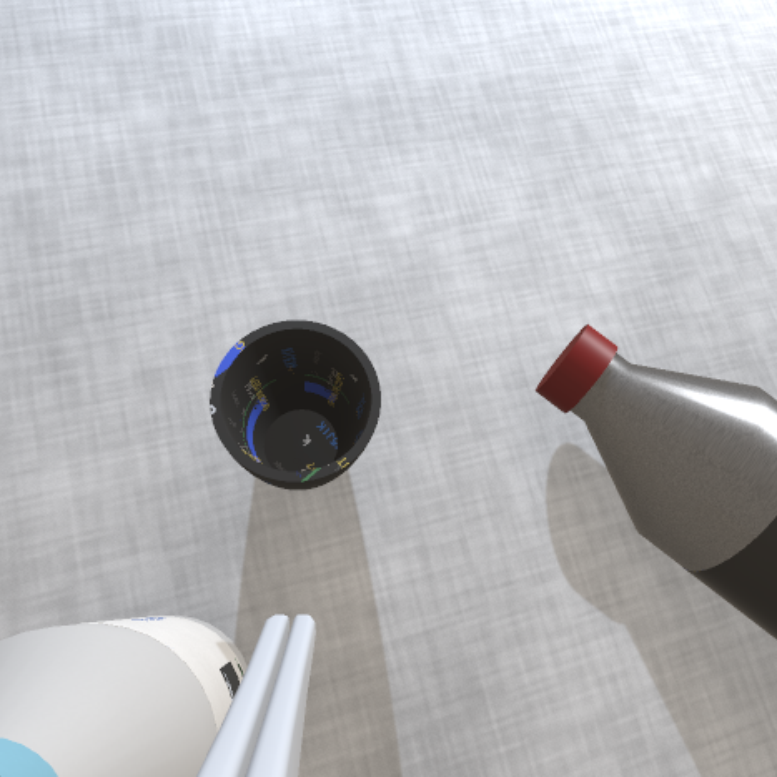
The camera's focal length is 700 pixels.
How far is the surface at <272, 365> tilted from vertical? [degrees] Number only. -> 6
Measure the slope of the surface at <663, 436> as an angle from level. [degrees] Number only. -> 39
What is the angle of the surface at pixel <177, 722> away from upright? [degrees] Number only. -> 28
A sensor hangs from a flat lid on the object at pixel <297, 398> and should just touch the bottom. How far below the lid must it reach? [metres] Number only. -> 0.06
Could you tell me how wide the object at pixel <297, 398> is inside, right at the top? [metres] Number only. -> 0.04
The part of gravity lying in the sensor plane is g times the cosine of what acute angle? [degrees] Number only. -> 72
